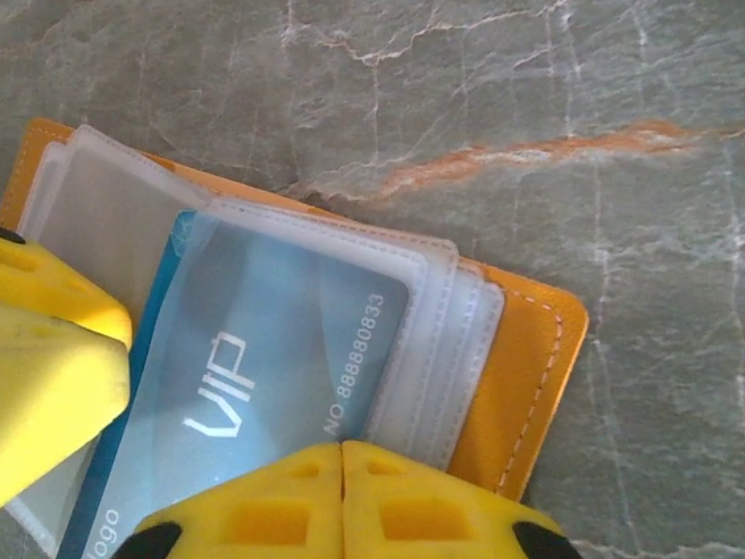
Which way in the onboard image, up or down, gets the tool pointing at the open card holder located at (532, 358)? Return JSON.

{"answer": "up"}

what depth is the open card holder located at (532, 358) at
Measure in mm. Return JSON.

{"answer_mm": 86}

How much lateral travel brings the tool tip in line with the open card holder located at (532, 358)? Measure in mm. Return JSON. Count right as positive.

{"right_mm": 31}

